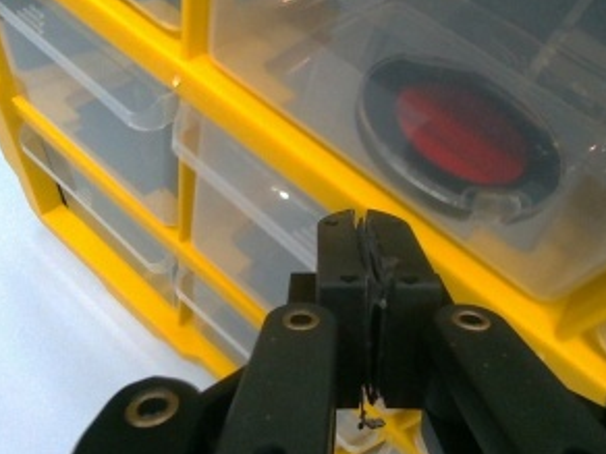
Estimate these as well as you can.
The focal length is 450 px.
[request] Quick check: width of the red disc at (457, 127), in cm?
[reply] Looks like 1.9cm.
